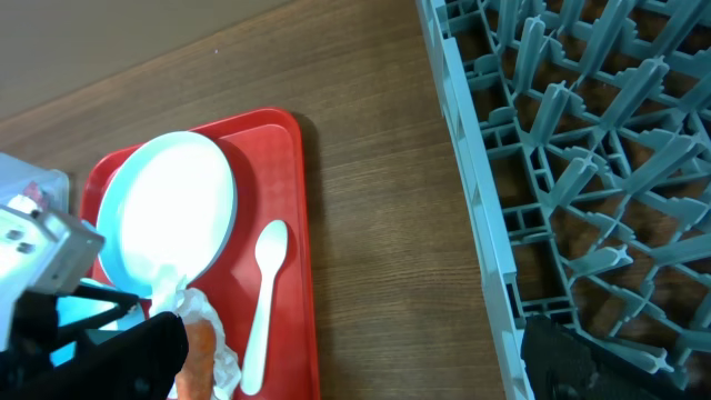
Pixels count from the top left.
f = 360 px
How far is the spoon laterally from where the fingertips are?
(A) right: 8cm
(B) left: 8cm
(B)
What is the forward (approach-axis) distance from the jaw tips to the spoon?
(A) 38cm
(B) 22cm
(B)
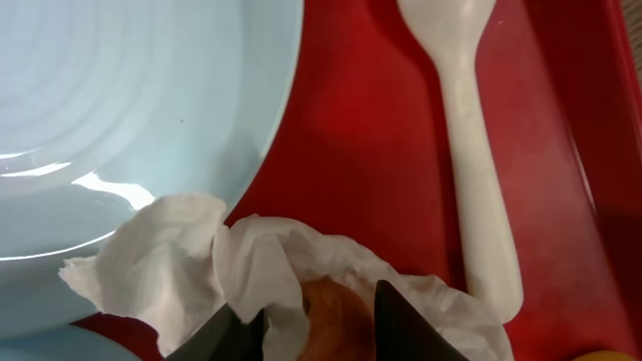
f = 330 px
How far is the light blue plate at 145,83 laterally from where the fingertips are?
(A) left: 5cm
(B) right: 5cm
(A)
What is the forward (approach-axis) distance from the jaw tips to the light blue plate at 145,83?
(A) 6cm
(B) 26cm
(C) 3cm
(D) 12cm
(C)
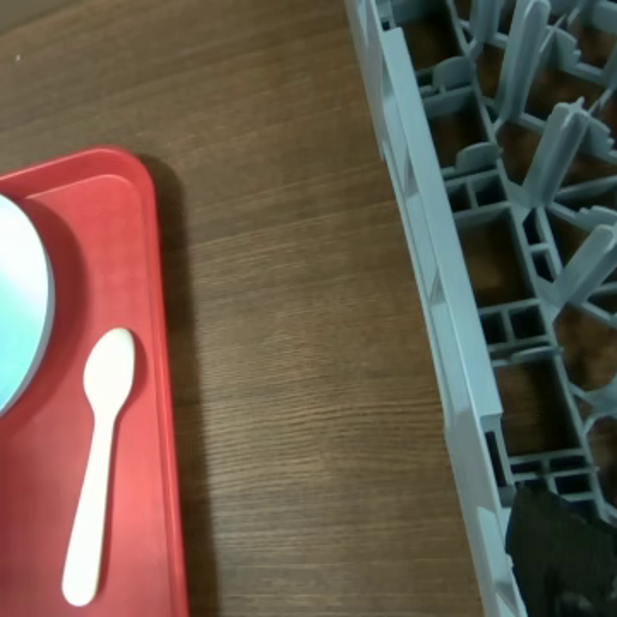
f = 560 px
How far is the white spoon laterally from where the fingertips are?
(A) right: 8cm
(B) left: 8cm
(B)
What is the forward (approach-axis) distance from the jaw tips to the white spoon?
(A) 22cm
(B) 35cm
(A)
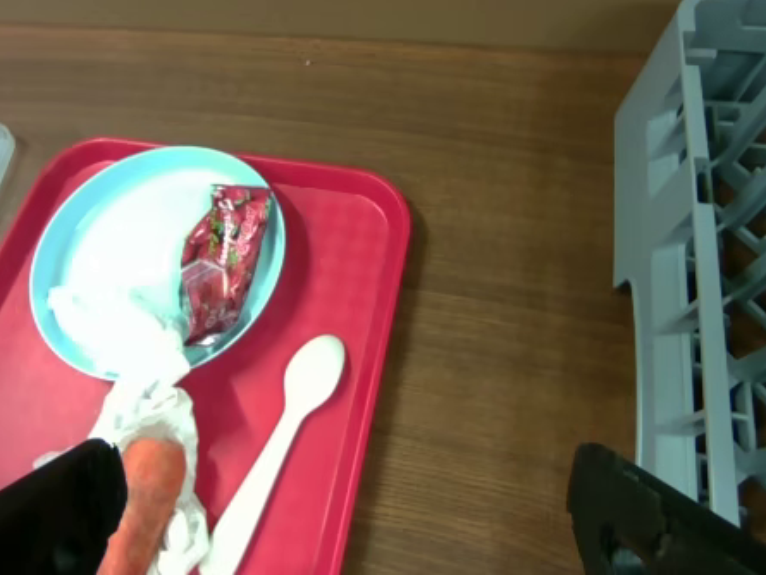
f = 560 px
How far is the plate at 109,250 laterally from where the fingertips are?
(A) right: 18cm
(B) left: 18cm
(B)
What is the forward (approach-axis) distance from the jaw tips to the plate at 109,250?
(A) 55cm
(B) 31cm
(B)
